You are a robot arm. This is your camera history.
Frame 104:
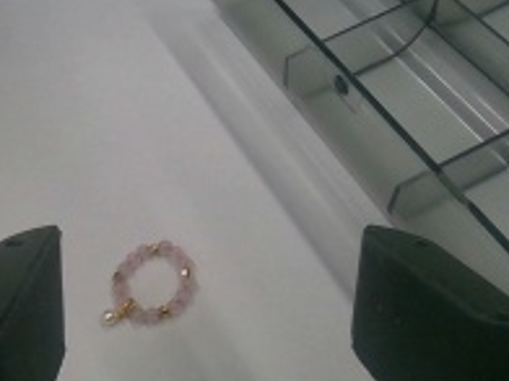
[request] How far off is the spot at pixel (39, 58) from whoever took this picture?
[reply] 23 centimetres
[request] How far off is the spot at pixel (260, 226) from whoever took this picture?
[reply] 19 centimetres
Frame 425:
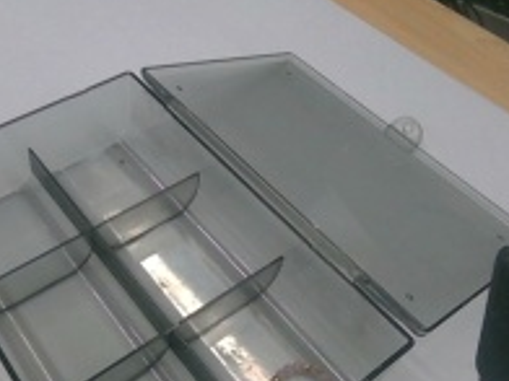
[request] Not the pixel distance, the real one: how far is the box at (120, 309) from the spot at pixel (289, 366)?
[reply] 8 centimetres
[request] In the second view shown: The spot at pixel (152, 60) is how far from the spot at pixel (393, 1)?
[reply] 22 centimetres
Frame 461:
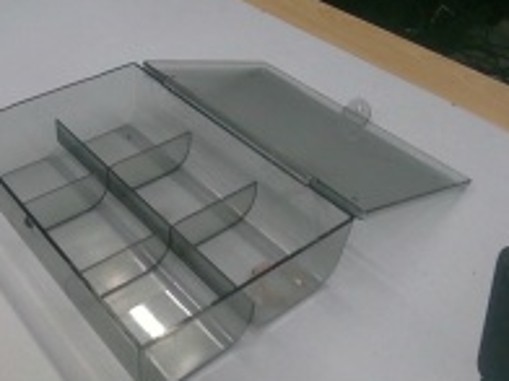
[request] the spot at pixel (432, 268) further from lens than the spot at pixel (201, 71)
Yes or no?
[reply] no
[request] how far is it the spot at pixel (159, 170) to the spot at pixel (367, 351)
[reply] 16 centimetres
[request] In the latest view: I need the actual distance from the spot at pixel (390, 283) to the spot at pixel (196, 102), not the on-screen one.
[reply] 15 centimetres
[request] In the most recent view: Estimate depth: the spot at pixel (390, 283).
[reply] 31 centimetres
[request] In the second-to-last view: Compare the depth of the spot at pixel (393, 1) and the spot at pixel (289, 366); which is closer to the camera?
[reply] the spot at pixel (289, 366)
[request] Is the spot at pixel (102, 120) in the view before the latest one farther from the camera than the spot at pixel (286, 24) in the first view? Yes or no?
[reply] yes
